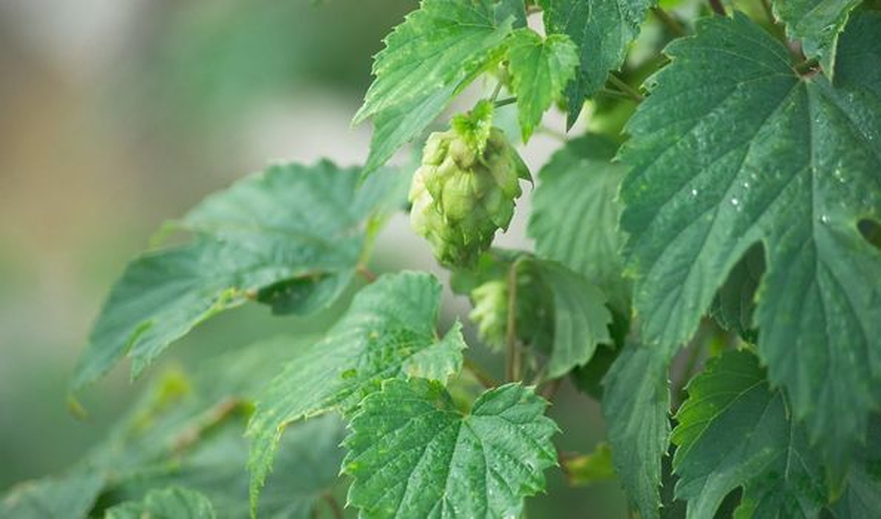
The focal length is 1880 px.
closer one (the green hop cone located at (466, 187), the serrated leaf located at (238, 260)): The green hop cone
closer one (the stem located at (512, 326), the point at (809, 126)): The point at (809, 126)
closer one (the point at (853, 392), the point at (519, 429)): The point at (853, 392)
